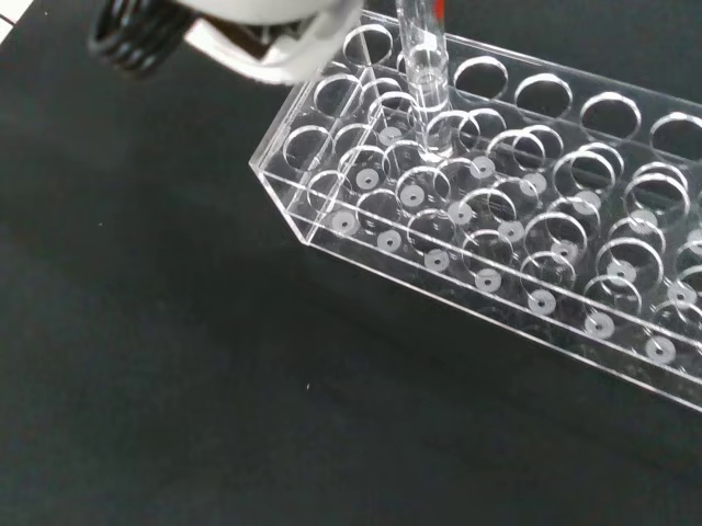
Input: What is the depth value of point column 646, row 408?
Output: 26.0 centimetres.
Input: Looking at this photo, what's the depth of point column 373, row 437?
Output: 27.5 centimetres.
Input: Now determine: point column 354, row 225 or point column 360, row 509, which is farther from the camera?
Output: Point column 354, row 225.
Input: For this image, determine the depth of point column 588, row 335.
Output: 27.3 centimetres.
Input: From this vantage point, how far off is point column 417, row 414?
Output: 27.5 centimetres.
